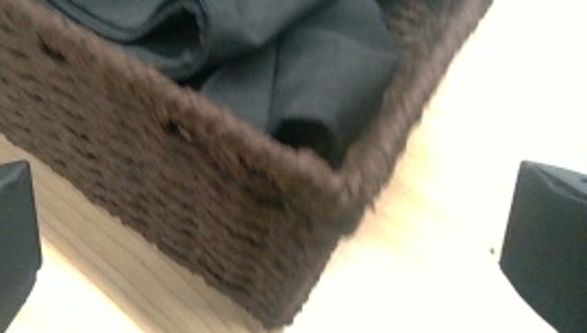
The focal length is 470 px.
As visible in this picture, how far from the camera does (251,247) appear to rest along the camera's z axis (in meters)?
0.17

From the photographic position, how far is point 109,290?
0.21 metres

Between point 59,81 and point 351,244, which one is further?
point 351,244

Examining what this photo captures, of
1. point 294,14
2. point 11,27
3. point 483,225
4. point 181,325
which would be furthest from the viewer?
point 483,225

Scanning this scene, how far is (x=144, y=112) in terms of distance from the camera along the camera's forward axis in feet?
0.46

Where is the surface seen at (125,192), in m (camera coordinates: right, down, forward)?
(-0.074, 0.012, 0.202)

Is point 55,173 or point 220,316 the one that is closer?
point 220,316

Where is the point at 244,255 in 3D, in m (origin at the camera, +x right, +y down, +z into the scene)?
(-0.019, 0.033, 0.176)

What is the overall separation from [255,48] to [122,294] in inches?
5.15

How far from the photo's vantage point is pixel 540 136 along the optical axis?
0.30 meters

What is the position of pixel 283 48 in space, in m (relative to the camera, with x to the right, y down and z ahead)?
(-0.006, -0.064, 0.257)

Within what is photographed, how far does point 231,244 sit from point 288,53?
0.397 feet

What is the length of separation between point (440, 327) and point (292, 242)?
117mm

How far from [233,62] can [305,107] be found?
0.179 feet

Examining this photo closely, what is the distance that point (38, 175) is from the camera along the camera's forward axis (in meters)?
0.24

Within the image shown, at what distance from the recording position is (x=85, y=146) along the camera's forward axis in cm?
18.8

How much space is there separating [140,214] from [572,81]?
11.08 inches

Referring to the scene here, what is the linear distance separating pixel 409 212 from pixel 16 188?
0.703 feet

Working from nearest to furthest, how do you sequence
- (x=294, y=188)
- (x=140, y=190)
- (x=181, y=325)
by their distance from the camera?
(x=294, y=188)
(x=140, y=190)
(x=181, y=325)

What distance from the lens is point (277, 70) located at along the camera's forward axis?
0.807 ft

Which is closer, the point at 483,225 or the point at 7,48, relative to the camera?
the point at 7,48

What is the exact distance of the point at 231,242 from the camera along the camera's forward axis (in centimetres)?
17.4

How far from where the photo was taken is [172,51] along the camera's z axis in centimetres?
22.3
